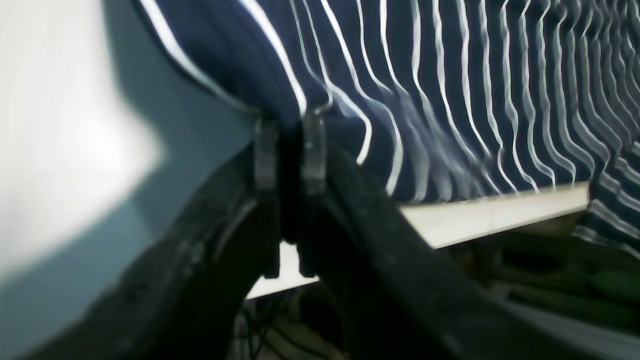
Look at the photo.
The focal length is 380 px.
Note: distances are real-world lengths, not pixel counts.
* **Euclidean distance the spot at pixel x=57, y=169 to the spot at pixel x=28, y=3:** 5.9 centimeters
* **Euclidean distance the spot at pixel x=73, y=55 to the spot at pixel x=63, y=168:** 4.2 centimeters
* **Euclidean distance the spot at pixel x=66, y=170 to the spot at pixel x=35, y=114:** 2.2 centimeters
